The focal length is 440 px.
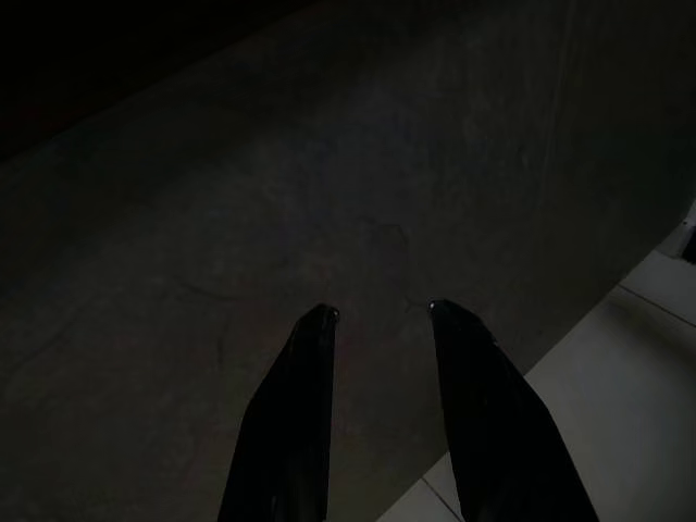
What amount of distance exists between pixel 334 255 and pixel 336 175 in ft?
0.178

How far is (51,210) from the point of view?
6.37 inches

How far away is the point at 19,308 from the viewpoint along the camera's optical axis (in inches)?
6.83

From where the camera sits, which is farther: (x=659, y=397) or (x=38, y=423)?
(x=659, y=397)

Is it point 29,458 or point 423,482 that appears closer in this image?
point 29,458

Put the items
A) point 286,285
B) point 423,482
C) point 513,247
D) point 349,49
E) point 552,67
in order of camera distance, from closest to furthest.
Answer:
point 349,49 < point 286,285 < point 552,67 < point 513,247 < point 423,482

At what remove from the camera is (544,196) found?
41.5 cm

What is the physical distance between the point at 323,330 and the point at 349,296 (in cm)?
21.3

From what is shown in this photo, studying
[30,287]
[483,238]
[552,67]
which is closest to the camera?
[30,287]

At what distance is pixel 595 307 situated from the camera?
2.963 ft

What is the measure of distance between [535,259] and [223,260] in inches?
14.97

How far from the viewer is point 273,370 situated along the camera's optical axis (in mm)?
82

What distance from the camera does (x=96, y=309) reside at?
0.636 feet

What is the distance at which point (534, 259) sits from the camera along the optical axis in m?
0.488

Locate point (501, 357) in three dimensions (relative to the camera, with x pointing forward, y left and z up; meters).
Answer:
(0.080, -0.028, -0.018)

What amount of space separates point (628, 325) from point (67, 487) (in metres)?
0.956

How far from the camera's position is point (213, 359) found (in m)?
0.256

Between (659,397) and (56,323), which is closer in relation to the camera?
(56,323)

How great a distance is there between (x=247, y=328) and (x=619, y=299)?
0.895 meters

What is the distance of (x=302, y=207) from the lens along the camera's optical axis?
0.771 feet

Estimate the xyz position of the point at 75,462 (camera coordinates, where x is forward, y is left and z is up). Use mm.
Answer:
(233, 145, -108)

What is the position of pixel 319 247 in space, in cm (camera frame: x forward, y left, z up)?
(25.9, 1.7, 0.7)

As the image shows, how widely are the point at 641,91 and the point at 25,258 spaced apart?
1.674 ft
